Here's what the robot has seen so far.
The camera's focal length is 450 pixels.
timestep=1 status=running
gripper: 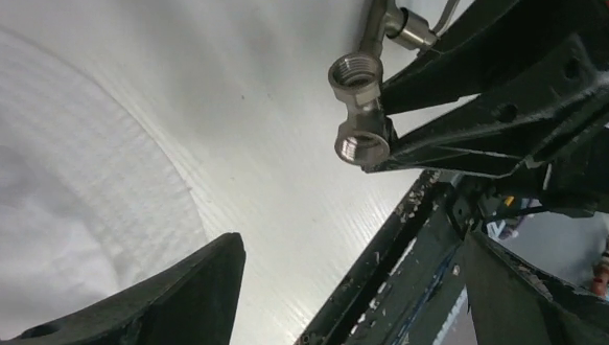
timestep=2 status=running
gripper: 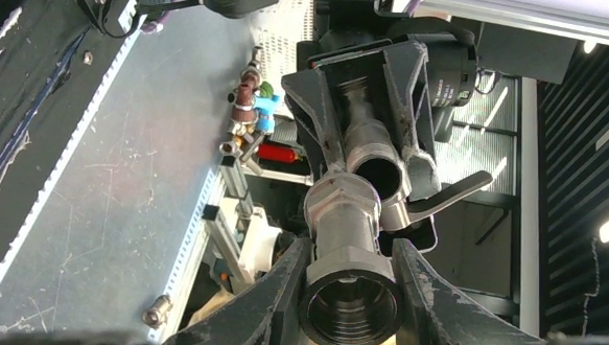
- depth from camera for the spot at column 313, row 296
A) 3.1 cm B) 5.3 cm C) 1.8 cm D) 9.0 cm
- D)
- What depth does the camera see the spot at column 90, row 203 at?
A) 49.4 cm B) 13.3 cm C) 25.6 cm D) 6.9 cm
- A)
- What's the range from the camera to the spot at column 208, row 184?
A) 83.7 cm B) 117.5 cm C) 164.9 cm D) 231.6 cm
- A)
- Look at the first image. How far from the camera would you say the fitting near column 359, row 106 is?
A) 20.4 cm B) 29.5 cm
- A)
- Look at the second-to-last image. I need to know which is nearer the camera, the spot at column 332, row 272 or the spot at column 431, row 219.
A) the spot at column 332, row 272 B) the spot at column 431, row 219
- A)
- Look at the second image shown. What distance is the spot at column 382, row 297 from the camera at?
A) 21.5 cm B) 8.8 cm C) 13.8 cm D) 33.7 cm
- B)
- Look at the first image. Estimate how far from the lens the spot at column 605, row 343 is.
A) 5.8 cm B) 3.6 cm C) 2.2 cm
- A)
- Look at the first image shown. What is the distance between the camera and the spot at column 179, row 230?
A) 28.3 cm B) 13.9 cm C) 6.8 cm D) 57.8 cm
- A)
